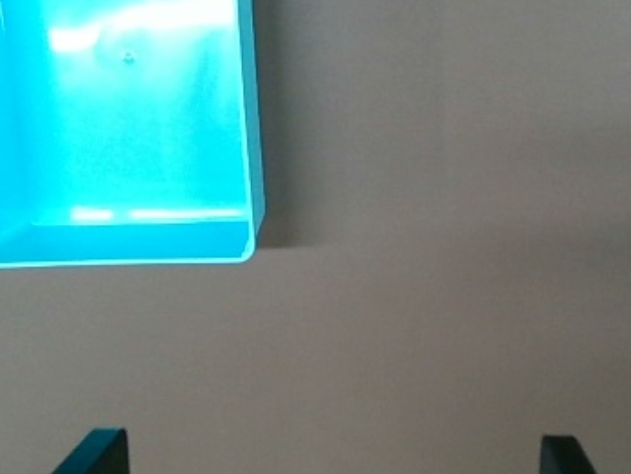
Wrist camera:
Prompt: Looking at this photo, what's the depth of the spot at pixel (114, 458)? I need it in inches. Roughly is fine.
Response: 6 in

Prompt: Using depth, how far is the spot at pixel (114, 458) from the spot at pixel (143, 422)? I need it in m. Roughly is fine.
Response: 0.59 m

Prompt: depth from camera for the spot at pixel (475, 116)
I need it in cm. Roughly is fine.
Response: 60 cm

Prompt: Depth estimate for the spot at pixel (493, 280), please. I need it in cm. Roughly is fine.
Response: 64 cm

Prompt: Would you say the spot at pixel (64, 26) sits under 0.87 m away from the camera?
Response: yes

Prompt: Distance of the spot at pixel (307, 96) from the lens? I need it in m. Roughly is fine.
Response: 0.62 m

